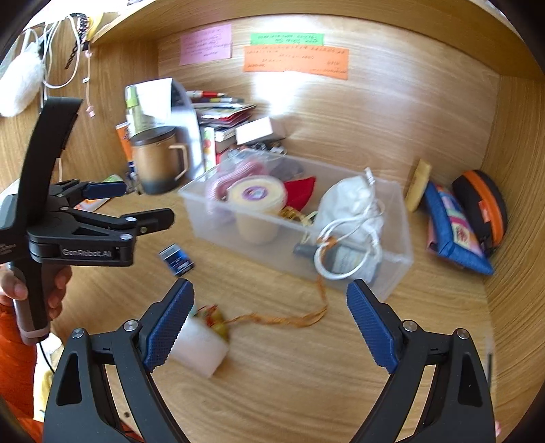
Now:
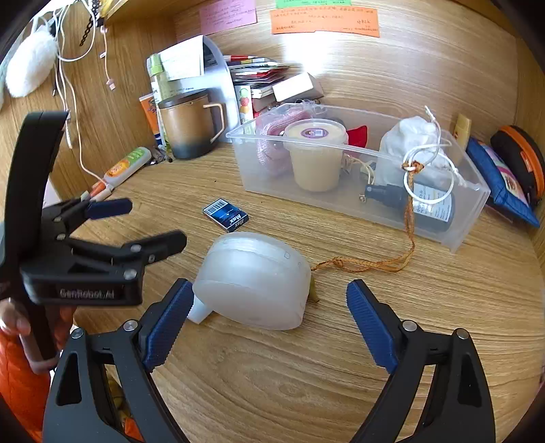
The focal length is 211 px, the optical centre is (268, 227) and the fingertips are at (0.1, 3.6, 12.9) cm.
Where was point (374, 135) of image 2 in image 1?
[320, 188]
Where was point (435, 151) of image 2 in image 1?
[360, 222]
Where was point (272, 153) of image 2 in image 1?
[220, 205]
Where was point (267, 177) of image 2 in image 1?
[216, 225]
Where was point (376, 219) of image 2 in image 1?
[304, 274]
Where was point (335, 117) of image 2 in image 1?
[287, 166]
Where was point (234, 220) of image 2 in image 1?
[182, 267]
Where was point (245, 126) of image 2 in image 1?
[195, 183]
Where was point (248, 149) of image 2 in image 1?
[197, 203]
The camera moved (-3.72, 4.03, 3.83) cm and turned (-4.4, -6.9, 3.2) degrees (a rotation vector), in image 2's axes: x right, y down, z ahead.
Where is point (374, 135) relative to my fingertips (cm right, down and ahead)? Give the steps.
Match in image 1: (320, 188)
Lens distortion: too large to triangulate
Depth by eye ≈ 25.9 cm
Right of the camera ≈ 15.4 cm
Down from the camera ≈ -13.3 cm
Offset = (right, down, depth) - fingertips = (15.4, -13.3, 25.9) - (0.1, 3.6, 12.9) = (15.3, -16.9, 13.0) cm
Would the fingertips close on that exact spot? no
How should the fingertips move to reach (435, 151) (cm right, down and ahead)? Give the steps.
Match in image 1: (360, 222)
Lens distortion: too large to triangulate
Depth by eye ≈ 12.3 cm
Right of the camera ≈ 13.6 cm
Down from the camera ≈ -6.1 cm
Offset = (right, down, depth) - fingertips = (13.6, -6.1, 12.3) - (0.1, 3.6, 12.9) = (13.5, -9.7, -0.6) cm
Would the fingertips close on that exact spot? no
